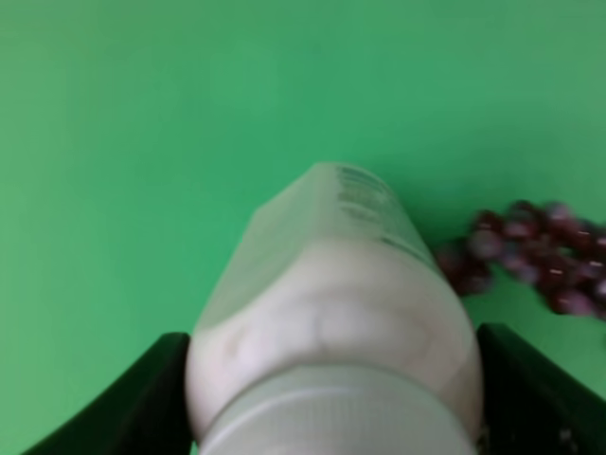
Question: Where in the image can you see the bottle? If something is missing from the image, reply 'not visible'.
Answer: (331, 303)

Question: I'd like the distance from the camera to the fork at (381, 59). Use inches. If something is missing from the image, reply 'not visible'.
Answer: not visible

